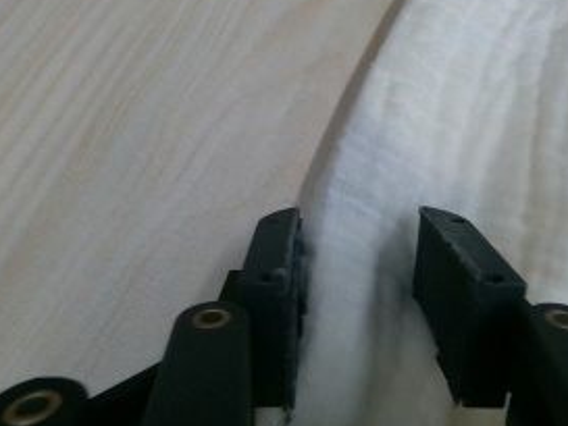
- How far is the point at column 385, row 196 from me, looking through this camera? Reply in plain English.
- The point at column 385, row 196 is at a depth of 99 millimeters.
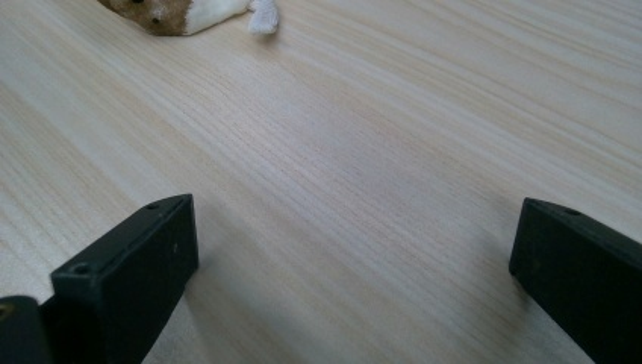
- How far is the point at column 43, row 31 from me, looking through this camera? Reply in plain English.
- The point at column 43, row 31 is at a depth of 142 millimeters.
